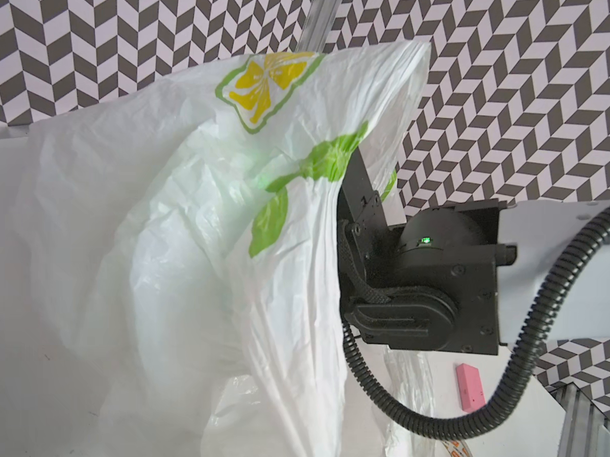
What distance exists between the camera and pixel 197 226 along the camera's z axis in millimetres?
120

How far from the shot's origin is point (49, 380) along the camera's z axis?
26.2cm

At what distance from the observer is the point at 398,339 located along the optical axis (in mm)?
176

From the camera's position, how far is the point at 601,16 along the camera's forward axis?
1.437ft

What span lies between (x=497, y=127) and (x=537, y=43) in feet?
0.334

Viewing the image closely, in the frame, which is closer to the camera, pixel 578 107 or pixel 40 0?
pixel 40 0

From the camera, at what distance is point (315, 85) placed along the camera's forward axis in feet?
0.464

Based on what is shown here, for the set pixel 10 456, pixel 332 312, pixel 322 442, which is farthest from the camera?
pixel 10 456

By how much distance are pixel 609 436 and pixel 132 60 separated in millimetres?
900

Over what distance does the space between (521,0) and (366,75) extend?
1.576 feet

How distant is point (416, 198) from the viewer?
63.6cm

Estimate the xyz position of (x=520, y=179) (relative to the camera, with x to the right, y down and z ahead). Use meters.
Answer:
(0.332, -0.067, 0.531)

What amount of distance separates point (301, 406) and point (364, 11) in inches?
25.36

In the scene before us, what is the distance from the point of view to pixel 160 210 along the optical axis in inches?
4.62

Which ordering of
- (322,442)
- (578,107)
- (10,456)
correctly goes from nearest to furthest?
(322,442)
(10,456)
(578,107)

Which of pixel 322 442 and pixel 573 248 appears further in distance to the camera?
pixel 573 248

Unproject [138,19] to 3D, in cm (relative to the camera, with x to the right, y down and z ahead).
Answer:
(-19.2, -22.2, 44.1)

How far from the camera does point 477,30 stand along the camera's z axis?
51.7 cm

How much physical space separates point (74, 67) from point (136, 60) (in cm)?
7.1

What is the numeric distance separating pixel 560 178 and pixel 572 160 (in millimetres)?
26

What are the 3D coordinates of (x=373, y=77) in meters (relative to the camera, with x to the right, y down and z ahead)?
(0.027, -0.052, 0.137)

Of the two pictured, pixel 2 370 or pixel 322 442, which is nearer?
pixel 322 442

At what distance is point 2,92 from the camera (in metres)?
0.386
